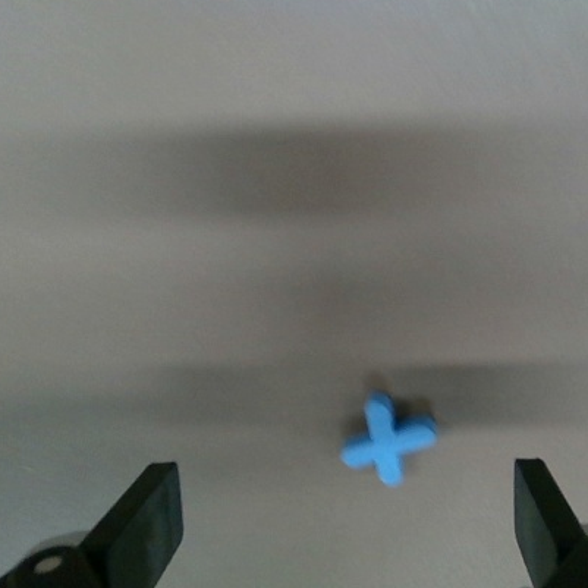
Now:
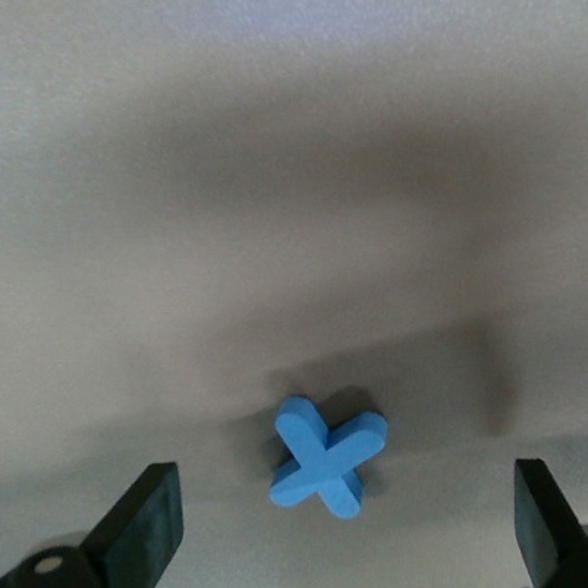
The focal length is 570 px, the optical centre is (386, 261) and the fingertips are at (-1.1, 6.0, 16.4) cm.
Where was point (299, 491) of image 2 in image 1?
[363, 457]
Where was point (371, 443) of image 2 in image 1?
[425, 436]
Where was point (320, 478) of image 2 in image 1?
[381, 451]
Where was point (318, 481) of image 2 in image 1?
[379, 453]
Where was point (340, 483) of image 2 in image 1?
[394, 458]
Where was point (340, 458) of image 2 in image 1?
[401, 441]
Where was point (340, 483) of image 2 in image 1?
[394, 458]
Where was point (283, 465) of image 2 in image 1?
[357, 434]
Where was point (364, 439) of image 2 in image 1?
[421, 432]
